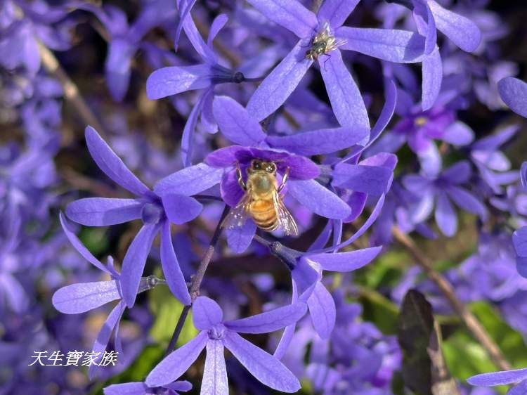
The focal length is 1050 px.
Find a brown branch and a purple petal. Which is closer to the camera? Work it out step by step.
Brown branch: pixel (454, 300), depth ≈ 23.9 cm
Purple petal: pixel (320, 140), depth ≈ 15.4 cm
Depths: 15.4 < 23.9
Closer: purple petal
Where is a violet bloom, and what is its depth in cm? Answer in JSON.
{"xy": [133, 211], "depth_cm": 17.1}
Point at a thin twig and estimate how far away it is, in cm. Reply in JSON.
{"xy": [197, 282], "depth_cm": 16.6}
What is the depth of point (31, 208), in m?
0.276
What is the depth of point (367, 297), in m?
0.262
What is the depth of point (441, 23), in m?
0.177
